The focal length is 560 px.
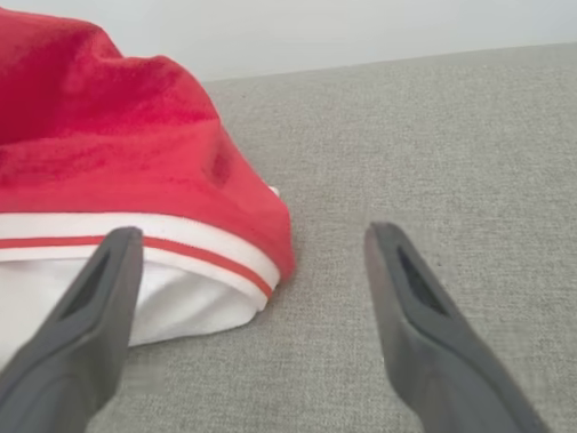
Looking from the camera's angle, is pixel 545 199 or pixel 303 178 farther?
pixel 303 178

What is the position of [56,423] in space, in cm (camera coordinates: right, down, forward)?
(-2.9, 2.6, 7.2)

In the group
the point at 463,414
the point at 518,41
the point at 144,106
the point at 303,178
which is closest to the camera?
the point at 463,414

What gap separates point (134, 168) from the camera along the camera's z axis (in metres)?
0.197

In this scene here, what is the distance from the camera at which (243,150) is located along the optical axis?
0.993ft

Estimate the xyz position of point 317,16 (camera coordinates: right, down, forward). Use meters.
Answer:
(0.029, -0.195, 0.538)

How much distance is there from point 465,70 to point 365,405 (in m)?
0.232

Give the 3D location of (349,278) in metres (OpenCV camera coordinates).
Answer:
(0.023, 0.023, 0.218)

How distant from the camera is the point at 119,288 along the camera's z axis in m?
0.091

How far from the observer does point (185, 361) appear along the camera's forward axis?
20.5cm

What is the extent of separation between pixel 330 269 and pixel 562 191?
0.101 m

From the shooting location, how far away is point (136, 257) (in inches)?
3.94

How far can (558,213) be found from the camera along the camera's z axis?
22.5cm

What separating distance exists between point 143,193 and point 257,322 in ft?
0.211

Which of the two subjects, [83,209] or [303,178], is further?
[303,178]

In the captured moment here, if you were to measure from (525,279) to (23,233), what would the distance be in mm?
174

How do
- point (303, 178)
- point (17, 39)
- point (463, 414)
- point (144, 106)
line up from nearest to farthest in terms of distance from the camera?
point (463, 414) < point (17, 39) < point (144, 106) < point (303, 178)

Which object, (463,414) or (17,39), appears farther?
(17,39)

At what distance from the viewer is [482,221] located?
0.229 meters

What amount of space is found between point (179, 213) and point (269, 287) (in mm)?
43

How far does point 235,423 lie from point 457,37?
450 millimetres

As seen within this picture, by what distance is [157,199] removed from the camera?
18.5cm

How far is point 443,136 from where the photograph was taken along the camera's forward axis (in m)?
0.280
